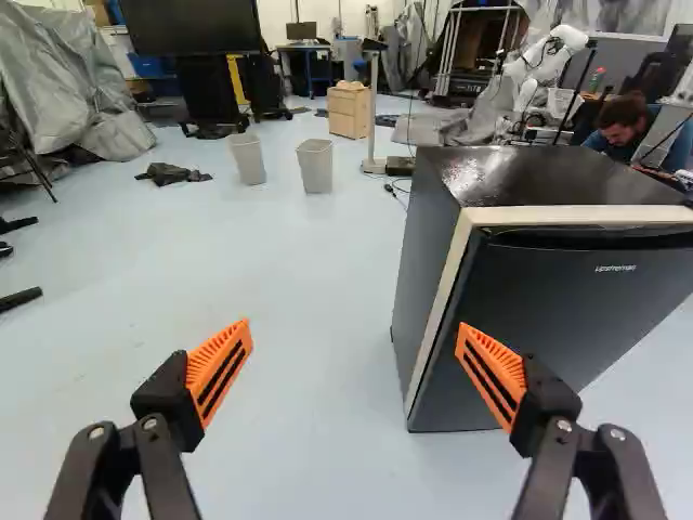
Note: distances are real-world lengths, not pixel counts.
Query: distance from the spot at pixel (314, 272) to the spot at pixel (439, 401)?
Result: approximately 93cm
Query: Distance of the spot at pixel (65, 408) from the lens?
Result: approximately 86cm
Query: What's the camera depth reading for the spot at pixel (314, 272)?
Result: approximately 143cm
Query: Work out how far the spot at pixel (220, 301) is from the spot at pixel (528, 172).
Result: approximately 130cm
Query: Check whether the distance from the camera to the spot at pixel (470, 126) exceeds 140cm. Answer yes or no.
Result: yes
